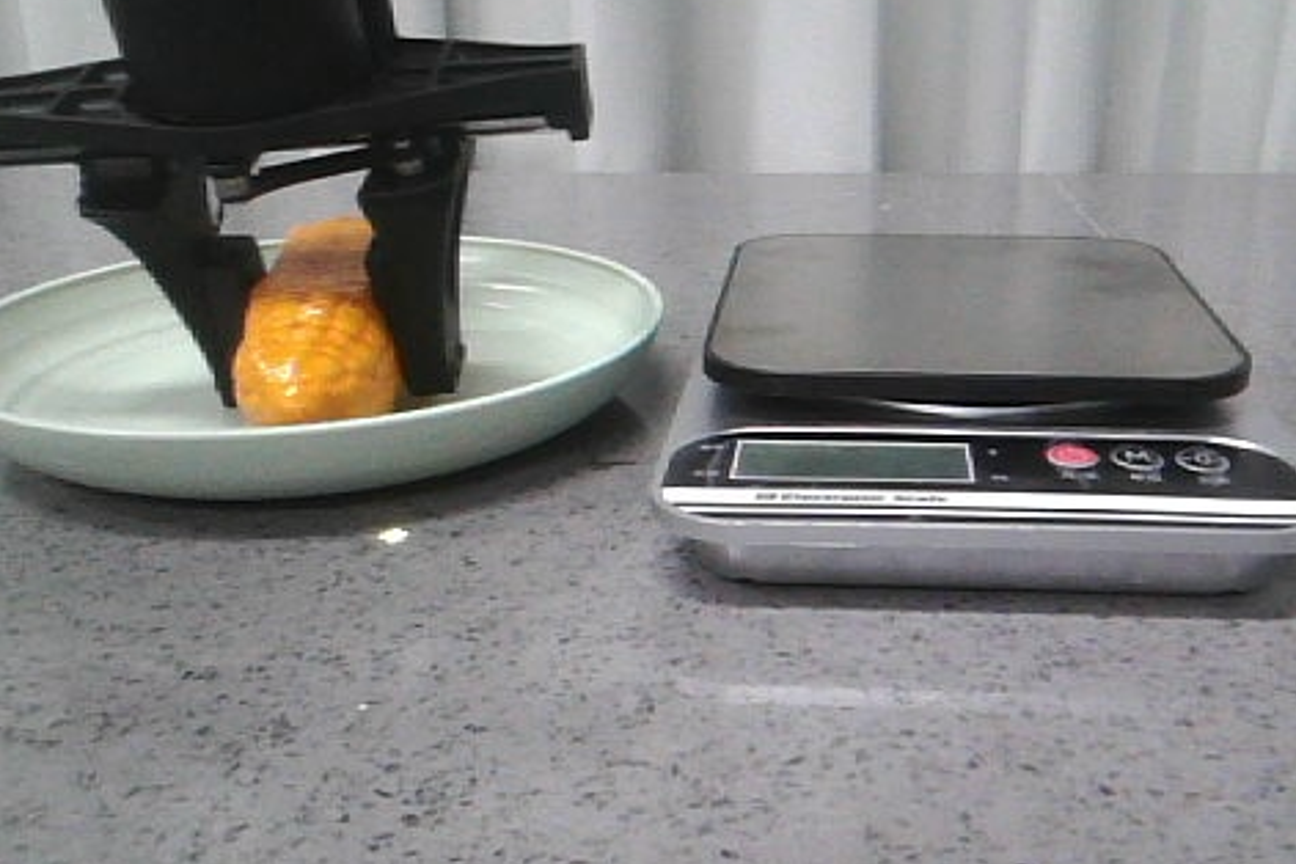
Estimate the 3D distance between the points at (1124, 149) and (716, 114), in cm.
24.5
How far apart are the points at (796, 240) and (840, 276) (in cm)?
3.7
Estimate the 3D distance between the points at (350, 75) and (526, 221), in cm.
49.9
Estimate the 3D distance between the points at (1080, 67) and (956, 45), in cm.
9.9
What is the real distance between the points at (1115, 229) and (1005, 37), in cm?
13.1
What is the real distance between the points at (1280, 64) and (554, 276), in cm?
48.0
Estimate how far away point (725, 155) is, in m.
0.833
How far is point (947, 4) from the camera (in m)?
0.805
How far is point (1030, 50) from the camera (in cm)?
74.9
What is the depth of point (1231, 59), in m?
0.796
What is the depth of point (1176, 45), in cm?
79.1
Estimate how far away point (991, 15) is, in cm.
78.9
